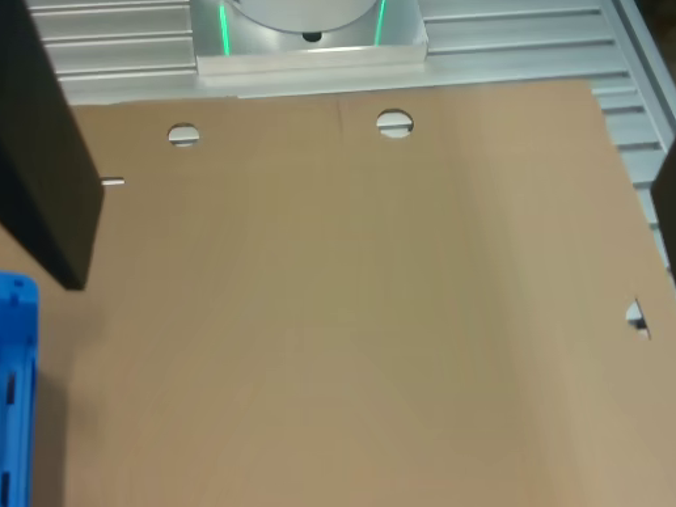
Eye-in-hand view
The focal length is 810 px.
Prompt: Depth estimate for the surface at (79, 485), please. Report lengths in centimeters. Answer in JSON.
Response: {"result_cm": 49.9}

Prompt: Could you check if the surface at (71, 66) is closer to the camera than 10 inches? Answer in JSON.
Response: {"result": false}

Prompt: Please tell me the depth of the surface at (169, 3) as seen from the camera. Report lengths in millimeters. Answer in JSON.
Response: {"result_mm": 740}

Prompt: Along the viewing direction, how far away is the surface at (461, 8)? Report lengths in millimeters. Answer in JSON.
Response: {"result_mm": 763}

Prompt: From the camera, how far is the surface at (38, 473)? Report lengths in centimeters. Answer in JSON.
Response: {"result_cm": 50.2}

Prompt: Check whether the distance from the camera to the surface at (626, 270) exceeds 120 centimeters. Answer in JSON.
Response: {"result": false}

